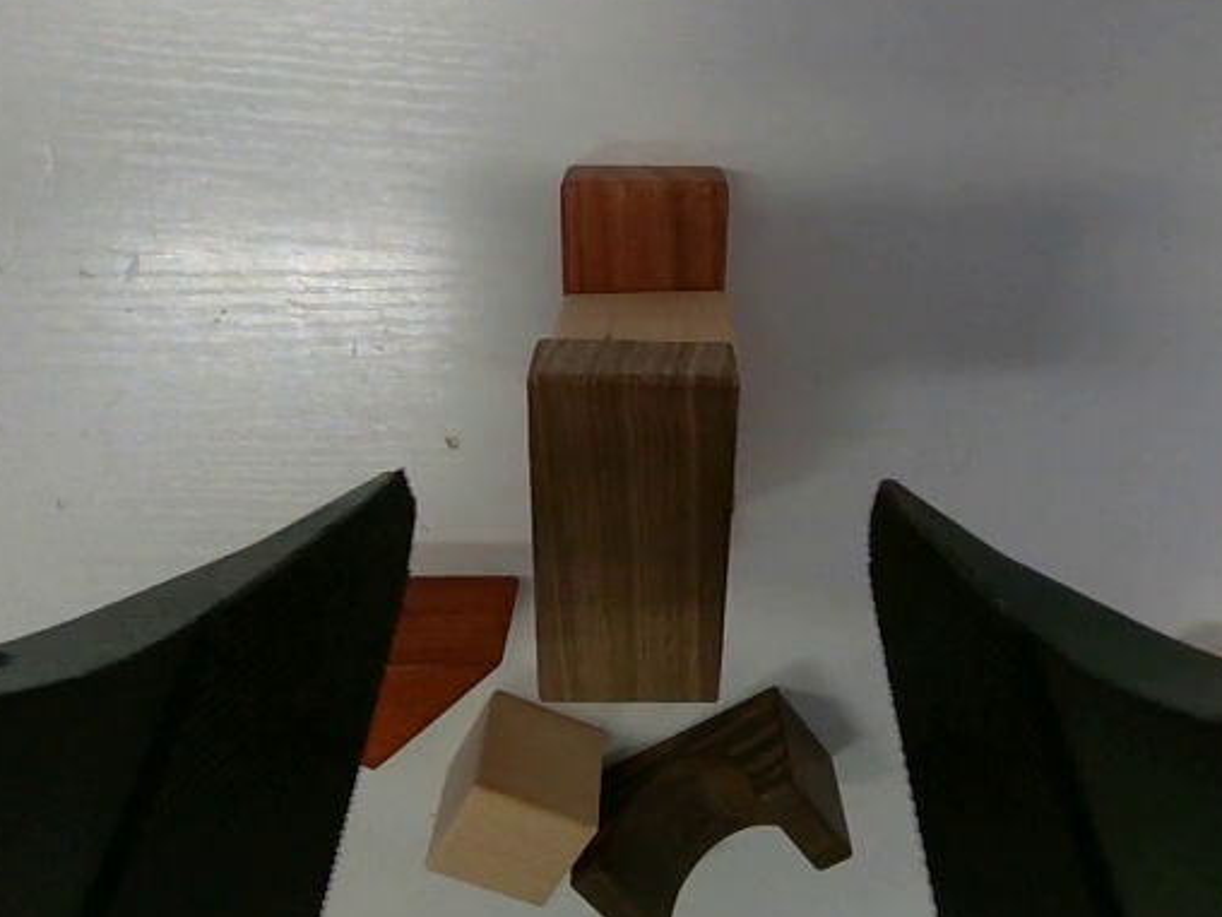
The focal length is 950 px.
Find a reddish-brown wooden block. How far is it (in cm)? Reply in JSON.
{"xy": [645, 227], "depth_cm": 16.7}
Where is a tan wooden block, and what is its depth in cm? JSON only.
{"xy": [518, 814], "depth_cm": 20.5}
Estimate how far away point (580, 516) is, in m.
0.140
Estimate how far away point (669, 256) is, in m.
0.169
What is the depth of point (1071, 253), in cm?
18.4
